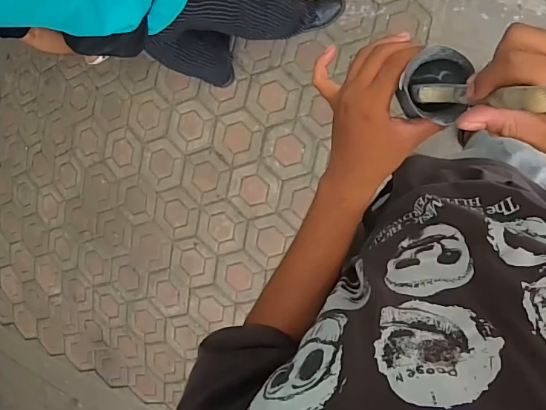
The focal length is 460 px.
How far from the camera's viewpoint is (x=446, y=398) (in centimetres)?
22.8

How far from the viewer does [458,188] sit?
0.47 metres

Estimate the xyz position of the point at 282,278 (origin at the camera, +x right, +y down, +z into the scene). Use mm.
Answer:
(8, 75, 473)

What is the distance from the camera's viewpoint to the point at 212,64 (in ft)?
4.75

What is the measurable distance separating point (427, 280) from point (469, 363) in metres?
0.11

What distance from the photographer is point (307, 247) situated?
451mm

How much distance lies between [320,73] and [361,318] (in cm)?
23.1

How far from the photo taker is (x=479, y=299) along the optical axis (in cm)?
29.9

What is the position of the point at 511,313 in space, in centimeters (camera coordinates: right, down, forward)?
(15.3, 7.7, 26.9)

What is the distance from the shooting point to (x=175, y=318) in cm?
177.0

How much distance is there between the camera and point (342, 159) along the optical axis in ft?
1.36

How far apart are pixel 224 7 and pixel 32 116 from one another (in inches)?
51.87

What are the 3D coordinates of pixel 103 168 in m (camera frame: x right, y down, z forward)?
(-0.690, -0.122, 1.748)

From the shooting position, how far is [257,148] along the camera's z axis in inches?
63.02

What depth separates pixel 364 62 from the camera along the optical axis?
38.8 centimetres
